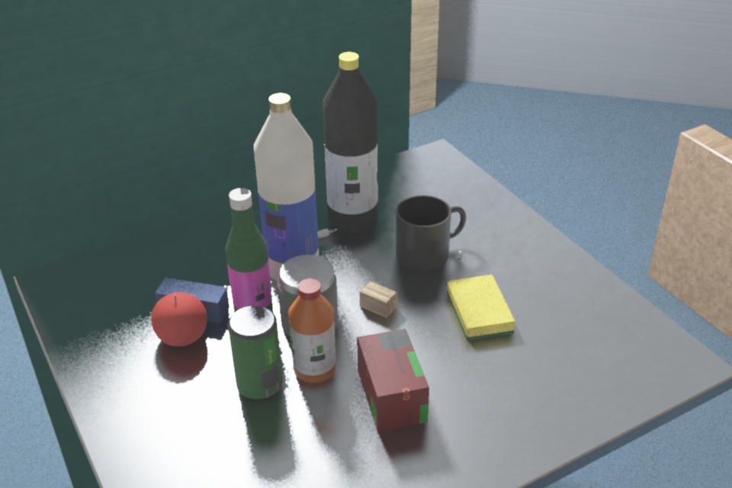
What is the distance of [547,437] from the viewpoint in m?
1.196

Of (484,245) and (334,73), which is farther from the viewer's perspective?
(334,73)

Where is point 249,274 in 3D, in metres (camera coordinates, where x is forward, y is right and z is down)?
(1.297, -0.167, 0.043)

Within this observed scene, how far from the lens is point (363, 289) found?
1391 millimetres

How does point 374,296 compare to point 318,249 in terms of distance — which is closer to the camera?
point 374,296

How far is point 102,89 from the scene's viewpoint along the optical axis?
5.055 ft

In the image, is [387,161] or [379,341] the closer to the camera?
[379,341]

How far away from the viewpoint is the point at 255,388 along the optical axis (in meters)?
1.237

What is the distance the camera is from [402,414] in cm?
119.7

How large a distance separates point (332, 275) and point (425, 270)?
0.221 m

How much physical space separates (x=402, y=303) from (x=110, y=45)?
2.136 feet

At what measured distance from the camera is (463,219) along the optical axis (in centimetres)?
150.1

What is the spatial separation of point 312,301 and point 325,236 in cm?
35.0

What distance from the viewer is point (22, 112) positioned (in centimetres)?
149.1

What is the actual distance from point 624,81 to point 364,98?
2.571 m

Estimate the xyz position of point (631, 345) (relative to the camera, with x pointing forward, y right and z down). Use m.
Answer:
(1.331, 0.393, 0.150)

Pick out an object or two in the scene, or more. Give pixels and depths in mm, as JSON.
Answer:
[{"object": "box", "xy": [393, 380], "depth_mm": 1189}, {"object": "bottle", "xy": [247, 256], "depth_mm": 1280}]

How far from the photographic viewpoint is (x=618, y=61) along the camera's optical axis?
12.050 ft
